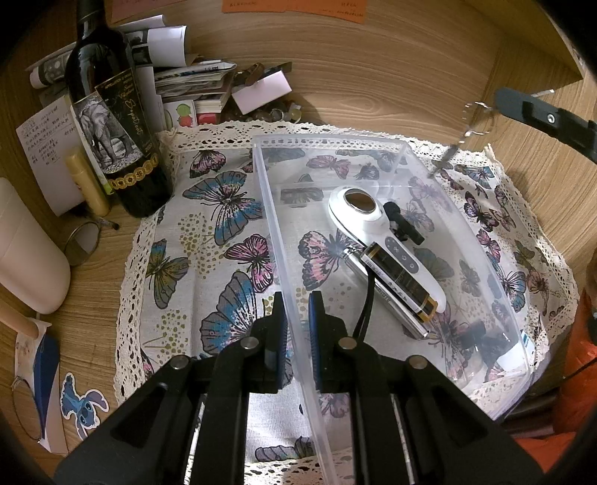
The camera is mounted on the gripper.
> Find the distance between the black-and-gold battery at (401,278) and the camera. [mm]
That's 171 mm.
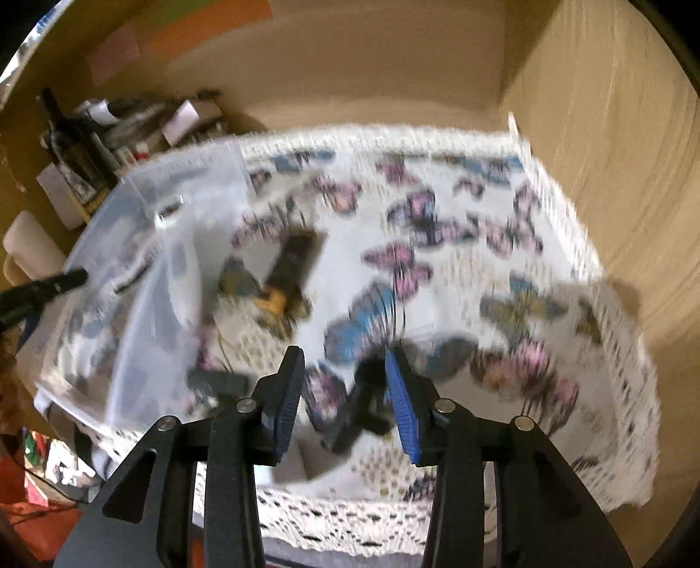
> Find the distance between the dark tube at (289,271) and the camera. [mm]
That's 197 mm.
